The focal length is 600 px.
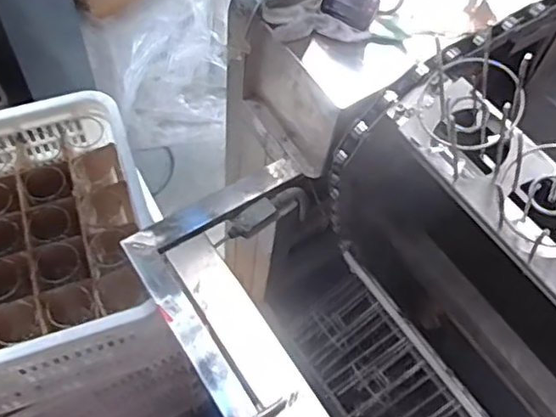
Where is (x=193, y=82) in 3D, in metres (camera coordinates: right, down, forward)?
(-0.310, -0.454, 2.123)

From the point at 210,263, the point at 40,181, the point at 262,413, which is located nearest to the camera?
the point at 262,413

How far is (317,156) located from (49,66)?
950 millimetres

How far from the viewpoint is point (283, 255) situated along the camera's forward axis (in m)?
1.32

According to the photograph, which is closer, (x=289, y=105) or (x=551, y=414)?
(x=289, y=105)

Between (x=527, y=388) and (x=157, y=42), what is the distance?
1.29m

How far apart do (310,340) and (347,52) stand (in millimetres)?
505

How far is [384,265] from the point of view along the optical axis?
165.3cm

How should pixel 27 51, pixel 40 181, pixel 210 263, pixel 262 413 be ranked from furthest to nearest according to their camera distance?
pixel 27 51 → pixel 40 181 → pixel 210 263 → pixel 262 413

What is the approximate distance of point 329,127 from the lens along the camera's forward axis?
2.678ft

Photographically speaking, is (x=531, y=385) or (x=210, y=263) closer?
(x=210, y=263)

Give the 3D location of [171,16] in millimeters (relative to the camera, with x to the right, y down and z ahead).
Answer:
(-340, -604, 1842)

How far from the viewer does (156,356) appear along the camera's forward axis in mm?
1124

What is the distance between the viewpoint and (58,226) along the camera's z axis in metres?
0.93

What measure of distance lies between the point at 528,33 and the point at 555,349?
1.06 meters

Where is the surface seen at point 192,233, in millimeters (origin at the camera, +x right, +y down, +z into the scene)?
(-125, 37, 852)

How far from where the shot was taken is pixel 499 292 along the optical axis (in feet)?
5.58

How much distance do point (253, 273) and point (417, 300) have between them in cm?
51.8

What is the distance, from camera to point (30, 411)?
1014 mm

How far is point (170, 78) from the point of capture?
1.91m

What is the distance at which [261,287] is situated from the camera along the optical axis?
142.7 cm

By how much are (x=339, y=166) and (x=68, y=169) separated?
45.6cm

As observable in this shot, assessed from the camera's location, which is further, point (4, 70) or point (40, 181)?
point (4, 70)
